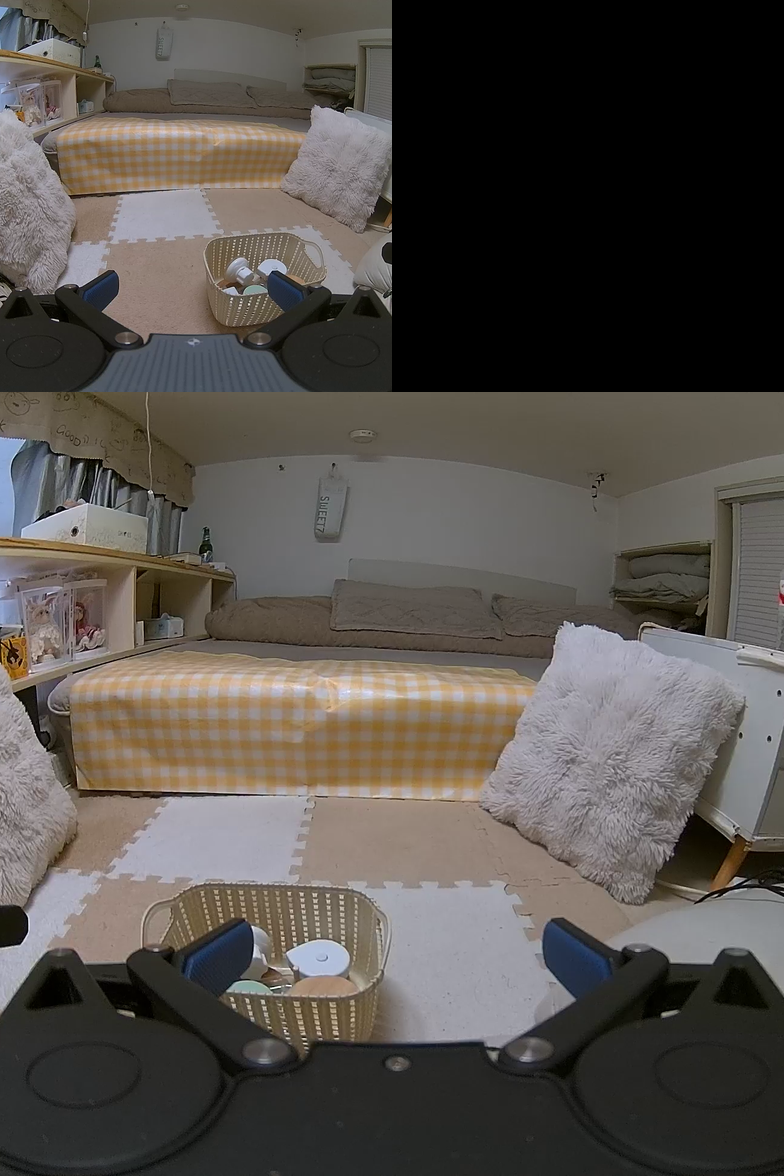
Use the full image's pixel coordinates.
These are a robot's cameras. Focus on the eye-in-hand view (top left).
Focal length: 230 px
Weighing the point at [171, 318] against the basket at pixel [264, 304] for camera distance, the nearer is the basket at pixel [264, 304].
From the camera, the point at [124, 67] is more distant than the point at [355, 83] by 1.4 feet.
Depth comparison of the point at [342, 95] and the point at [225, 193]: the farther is the point at [342, 95].
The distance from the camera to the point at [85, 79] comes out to 4.2 feet.
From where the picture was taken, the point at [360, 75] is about 4.2 feet away.
